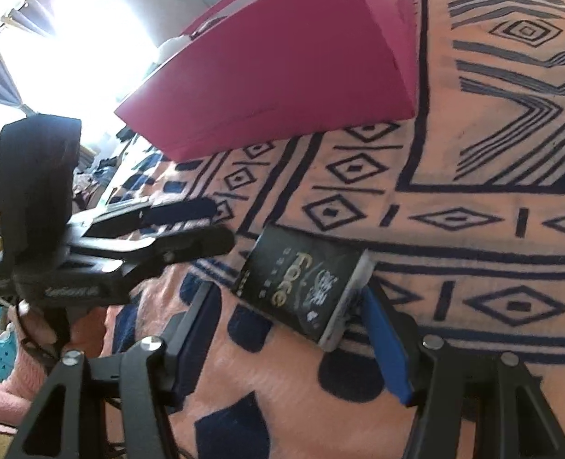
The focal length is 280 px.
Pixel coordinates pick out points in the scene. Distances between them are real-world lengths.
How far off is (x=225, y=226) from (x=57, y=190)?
0.117 metres

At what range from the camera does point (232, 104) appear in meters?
0.194

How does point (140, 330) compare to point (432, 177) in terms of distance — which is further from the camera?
point (140, 330)

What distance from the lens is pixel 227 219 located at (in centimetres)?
21.0

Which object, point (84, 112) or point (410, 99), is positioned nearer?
point (410, 99)

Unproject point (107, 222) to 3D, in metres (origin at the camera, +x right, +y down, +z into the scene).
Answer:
(-0.128, -0.004, 0.178)

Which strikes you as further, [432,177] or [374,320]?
[432,177]

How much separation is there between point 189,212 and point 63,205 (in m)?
0.097

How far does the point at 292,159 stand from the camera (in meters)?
0.199

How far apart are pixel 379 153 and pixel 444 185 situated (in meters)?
0.047

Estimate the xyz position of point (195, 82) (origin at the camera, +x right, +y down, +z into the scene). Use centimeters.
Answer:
(-6.5, -10.7, 18.1)

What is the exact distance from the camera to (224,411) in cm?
13.0

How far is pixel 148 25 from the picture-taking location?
1816mm

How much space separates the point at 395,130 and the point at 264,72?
89mm

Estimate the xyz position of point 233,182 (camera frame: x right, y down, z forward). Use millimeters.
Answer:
(-40, -39, 230)

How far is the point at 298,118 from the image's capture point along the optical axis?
18.8cm

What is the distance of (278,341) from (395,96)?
0.149 meters

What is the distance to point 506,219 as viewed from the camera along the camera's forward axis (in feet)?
0.316

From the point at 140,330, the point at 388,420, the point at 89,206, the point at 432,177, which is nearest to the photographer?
the point at 388,420

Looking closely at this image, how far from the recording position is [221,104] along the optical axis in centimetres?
19.8

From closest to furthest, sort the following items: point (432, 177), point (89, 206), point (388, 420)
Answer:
1. point (388, 420)
2. point (432, 177)
3. point (89, 206)

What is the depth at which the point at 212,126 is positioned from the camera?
0.756ft

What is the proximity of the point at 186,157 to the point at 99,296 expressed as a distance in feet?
0.746
